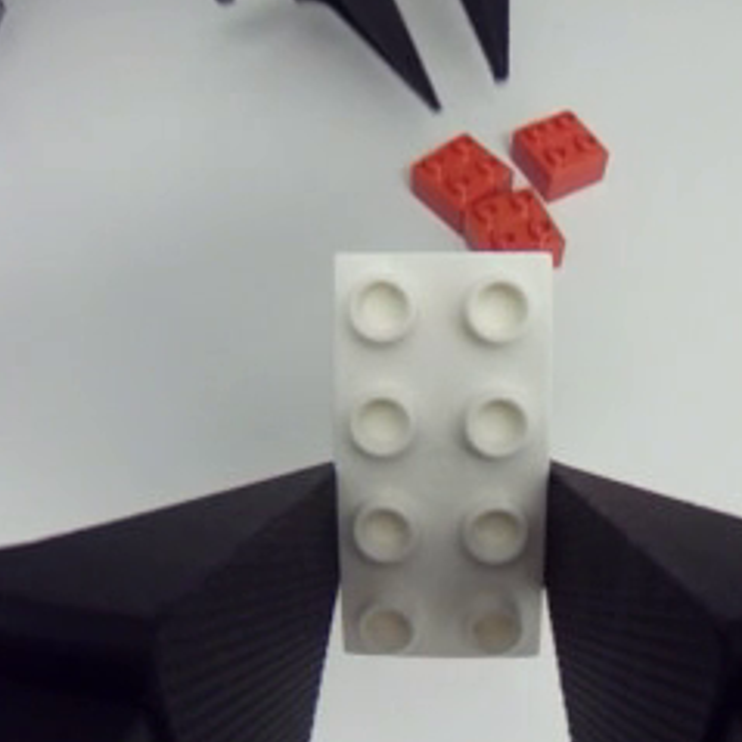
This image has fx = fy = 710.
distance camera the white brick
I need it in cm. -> 10.5 cm.
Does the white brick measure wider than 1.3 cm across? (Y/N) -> Y.
